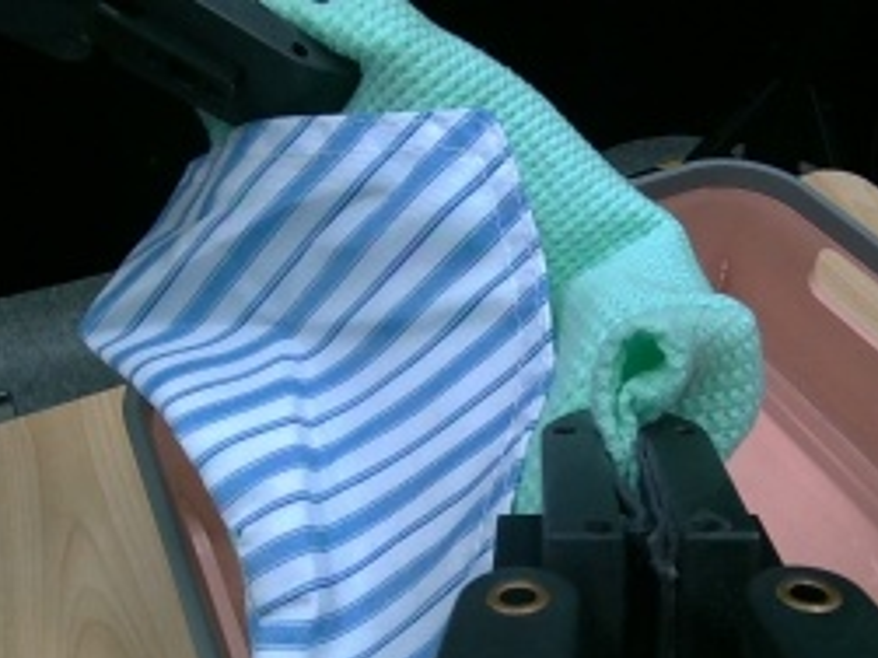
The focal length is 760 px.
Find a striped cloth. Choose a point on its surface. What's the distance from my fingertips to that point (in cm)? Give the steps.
Where the fingertips would meet: at (614, 478), depth ≈ 11.2 cm
Striped cloth: at (316, 320), depth ≈ 14.0 cm
Ahead = object depth − fingertip depth = 14.0 − 11.2 = 2.8 cm
Right of the fingertips ≈ -5.3 cm
Down from the fingertips ≈ -2.7 cm
Total distance = √(ahead² + right² + down²) = √(2.8² + (-5.3)² + (-2.7)²) = 6.6 cm
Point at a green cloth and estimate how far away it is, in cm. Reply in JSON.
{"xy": [655, 337], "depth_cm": 10.7}
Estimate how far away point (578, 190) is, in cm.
14.2
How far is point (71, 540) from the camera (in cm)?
29.9
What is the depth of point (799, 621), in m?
0.067
